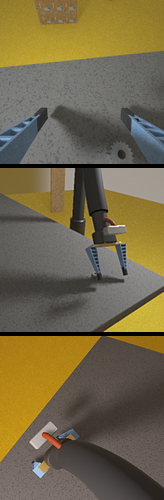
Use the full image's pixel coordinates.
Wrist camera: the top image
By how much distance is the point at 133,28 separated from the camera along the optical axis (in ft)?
5.069

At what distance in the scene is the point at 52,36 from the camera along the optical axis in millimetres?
1347

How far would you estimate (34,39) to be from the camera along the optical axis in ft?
4.230

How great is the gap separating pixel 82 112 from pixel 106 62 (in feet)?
0.360

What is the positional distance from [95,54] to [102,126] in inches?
45.54

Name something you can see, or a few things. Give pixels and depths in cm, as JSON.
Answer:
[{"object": "gear", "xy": [123, 153], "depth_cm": 11.6}]

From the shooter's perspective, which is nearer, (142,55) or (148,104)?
(148,104)

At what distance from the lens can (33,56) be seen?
115.0 cm

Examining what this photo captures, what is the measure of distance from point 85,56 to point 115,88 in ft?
3.496

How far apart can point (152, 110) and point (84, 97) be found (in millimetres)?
106

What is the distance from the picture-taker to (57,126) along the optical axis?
138 millimetres

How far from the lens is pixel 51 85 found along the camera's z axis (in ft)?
0.552

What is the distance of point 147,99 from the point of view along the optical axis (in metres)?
0.166

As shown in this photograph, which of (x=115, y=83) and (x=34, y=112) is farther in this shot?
(x=115, y=83)

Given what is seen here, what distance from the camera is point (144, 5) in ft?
6.511

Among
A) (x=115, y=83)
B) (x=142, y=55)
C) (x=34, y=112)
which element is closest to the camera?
(x=34, y=112)

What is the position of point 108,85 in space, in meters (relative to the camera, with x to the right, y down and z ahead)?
(0.045, 0.005, 0.175)

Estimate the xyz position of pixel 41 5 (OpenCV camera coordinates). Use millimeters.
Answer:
(-506, -945, 1267)
